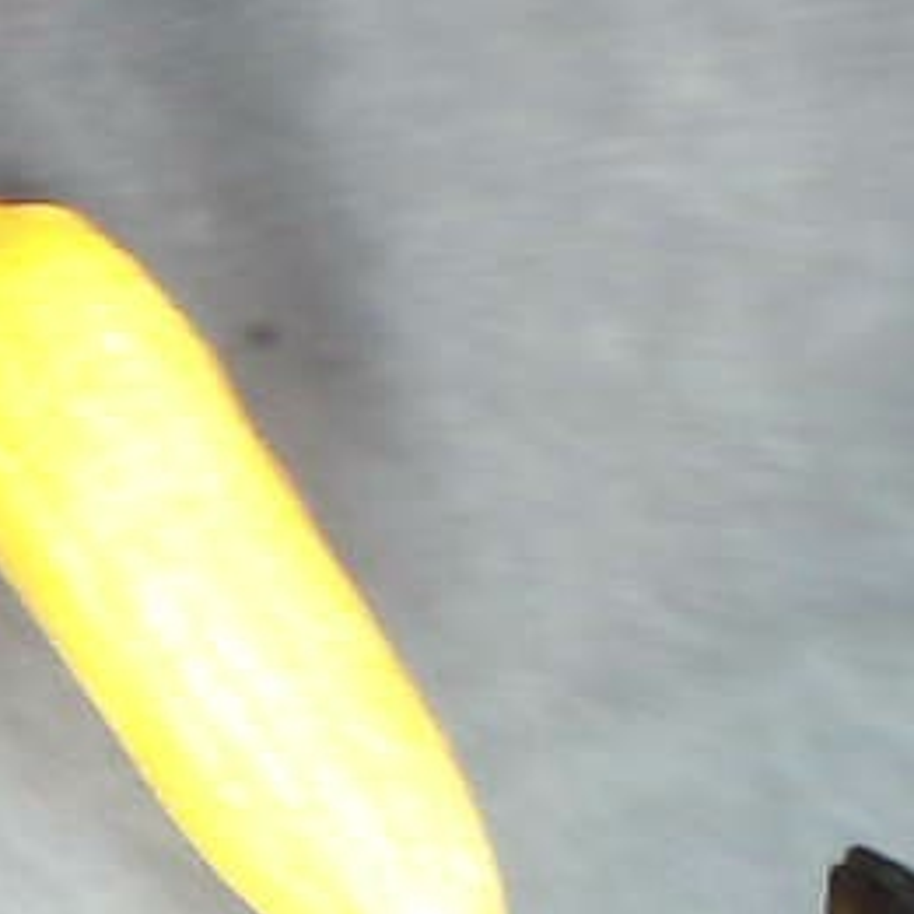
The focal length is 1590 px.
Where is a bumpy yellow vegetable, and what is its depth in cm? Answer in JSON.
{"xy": [75, 418], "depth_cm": 20.9}
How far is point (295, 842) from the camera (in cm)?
22.0
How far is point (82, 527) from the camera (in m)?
0.210
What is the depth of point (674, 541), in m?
0.283
